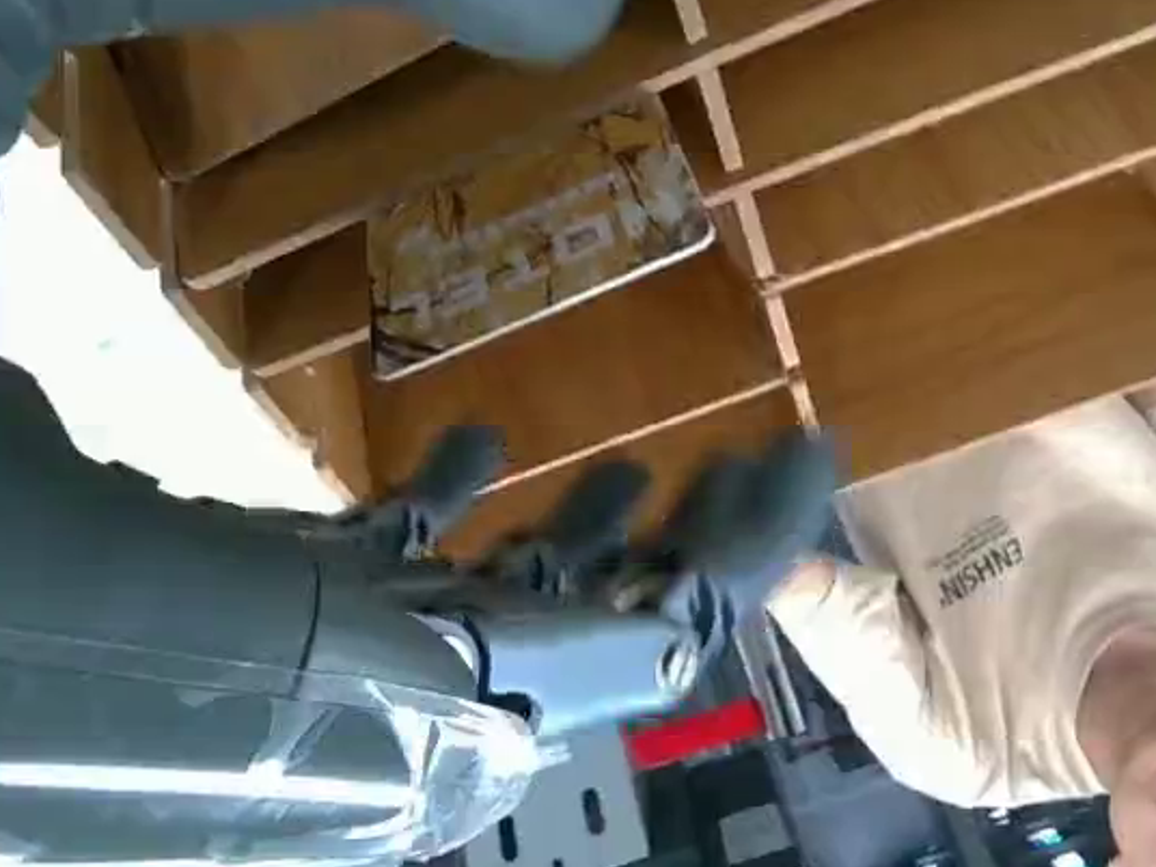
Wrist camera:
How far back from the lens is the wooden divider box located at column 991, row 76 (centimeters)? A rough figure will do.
16
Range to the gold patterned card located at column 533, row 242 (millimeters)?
142
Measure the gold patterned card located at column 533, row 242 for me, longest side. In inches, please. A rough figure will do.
2
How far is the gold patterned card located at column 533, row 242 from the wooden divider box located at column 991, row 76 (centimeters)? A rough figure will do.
9
